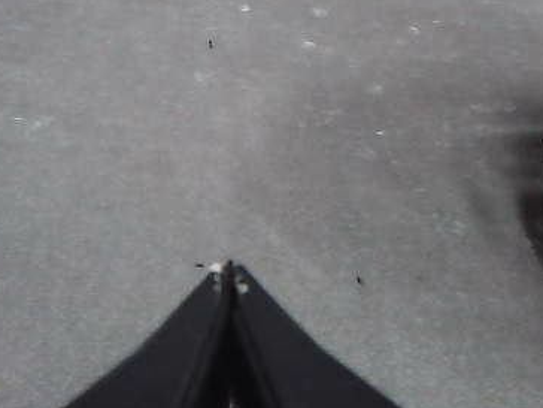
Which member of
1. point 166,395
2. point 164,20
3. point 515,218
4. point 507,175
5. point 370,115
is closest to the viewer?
point 166,395

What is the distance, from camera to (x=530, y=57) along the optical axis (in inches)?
20.72

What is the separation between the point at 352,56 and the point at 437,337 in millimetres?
269

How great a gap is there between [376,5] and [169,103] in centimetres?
26.0

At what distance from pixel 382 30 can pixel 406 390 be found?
1.152ft

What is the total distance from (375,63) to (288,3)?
0.406 feet

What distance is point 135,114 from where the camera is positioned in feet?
1.314

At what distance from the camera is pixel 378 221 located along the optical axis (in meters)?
0.343

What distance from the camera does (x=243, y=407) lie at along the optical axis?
10.9 cm

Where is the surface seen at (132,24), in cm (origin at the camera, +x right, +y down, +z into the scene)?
(-10.7, -13.8, 50.7)

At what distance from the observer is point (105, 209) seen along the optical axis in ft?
1.072

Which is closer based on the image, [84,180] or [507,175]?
[84,180]

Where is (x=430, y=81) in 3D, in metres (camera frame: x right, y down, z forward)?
(0.111, -0.086, 0.477)

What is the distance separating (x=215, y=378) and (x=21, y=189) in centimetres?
25.3

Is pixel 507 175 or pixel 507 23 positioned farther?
pixel 507 23

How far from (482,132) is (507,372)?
0.190 meters

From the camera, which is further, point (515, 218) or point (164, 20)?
point (164, 20)

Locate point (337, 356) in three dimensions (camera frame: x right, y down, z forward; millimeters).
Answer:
(26, 59, 273)

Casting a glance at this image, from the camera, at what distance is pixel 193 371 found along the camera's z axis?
0.091 m

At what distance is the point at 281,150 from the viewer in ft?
1.266

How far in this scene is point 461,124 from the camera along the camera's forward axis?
1.416 ft

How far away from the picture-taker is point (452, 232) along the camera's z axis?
1.125 ft

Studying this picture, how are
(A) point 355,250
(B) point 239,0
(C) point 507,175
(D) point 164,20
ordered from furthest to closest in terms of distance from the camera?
(B) point 239,0, (D) point 164,20, (C) point 507,175, (A) point 355,250
